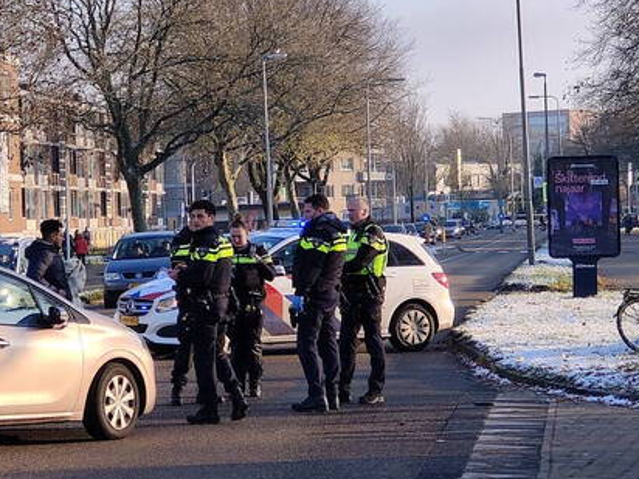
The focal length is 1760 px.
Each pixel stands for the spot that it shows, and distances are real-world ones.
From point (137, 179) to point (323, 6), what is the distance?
604 inches

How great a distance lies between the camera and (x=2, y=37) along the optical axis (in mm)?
40101

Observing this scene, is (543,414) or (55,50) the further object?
(55,50)

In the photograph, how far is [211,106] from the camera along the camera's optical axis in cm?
5345

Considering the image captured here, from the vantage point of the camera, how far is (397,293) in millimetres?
23526

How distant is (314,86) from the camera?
206 ft

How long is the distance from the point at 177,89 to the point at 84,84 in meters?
3.45

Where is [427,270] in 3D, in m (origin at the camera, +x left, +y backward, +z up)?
(-1.44, -23.83, -0.42)

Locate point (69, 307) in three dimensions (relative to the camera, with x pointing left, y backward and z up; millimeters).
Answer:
(1992, -13898, -544)

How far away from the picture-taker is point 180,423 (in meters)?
15.2

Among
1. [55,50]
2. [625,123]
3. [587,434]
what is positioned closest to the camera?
[587,434]

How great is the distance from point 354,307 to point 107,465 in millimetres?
4148

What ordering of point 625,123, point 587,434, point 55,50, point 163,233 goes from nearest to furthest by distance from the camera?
point 587,434 → point 163,233 → point 55,50 → point 625,123

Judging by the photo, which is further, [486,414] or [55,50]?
[55,50]

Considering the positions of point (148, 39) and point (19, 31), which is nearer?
point (19, 31)

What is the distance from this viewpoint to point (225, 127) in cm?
5748

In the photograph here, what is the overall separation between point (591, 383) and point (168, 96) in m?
36.4

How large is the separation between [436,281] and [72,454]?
1137 centimetres

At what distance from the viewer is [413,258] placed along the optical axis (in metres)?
23.9

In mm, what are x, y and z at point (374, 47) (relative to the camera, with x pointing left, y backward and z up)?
(-2051, -66683, 7238)

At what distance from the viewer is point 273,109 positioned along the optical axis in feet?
206

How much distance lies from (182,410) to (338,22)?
49.1 m

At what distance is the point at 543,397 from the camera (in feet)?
55.5
